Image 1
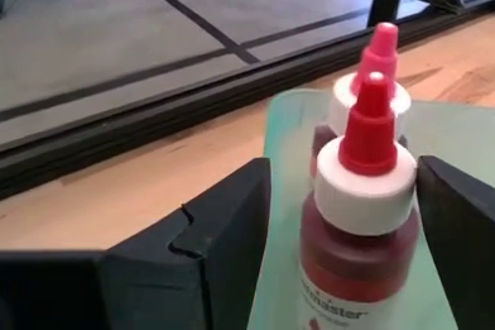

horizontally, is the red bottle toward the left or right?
right
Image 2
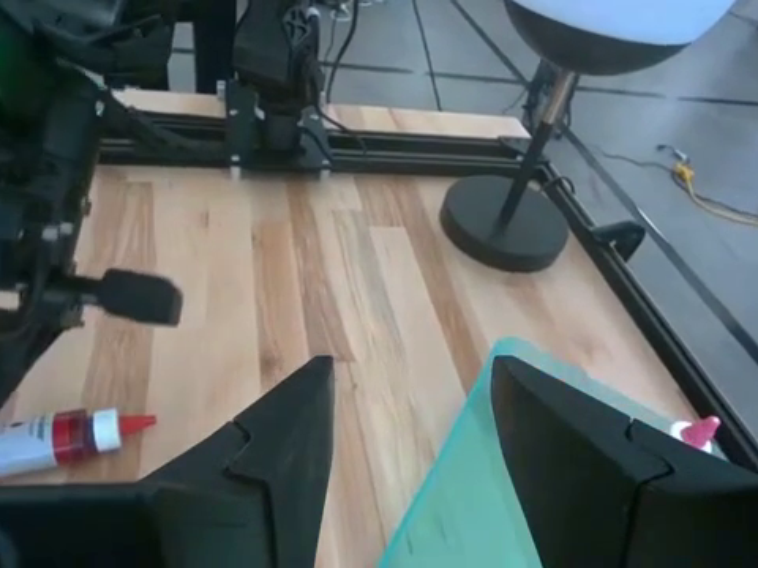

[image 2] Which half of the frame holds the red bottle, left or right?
left
